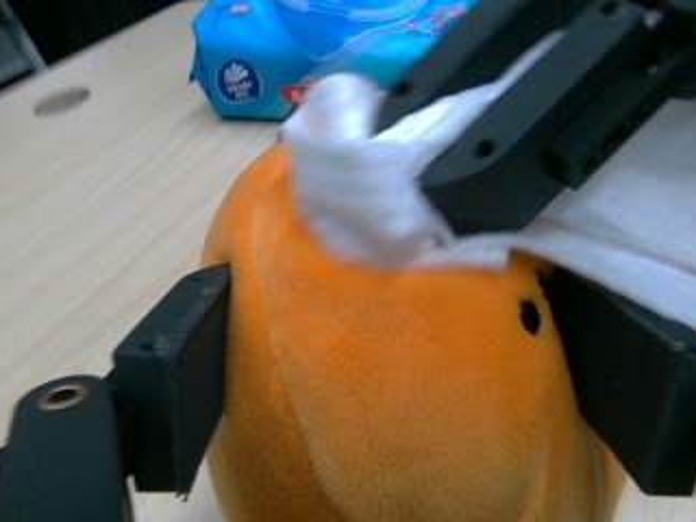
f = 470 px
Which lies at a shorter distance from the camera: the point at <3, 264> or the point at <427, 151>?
The point at <427, 151>.
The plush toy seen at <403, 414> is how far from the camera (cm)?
Approx. 6.7 cm.
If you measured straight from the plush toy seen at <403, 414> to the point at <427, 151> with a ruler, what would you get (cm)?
Approx. 4.0 cm.
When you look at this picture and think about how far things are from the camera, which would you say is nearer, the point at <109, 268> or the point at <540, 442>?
The point at <540, 442>.
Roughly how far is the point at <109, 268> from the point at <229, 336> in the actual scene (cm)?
Approx. 20.2 cm.
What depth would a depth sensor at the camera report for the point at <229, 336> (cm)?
Approx. 8.1 cm.
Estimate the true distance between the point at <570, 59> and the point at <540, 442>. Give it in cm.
Approx. 6.2 cm.
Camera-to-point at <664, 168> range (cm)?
Approx. 8.8 cm.
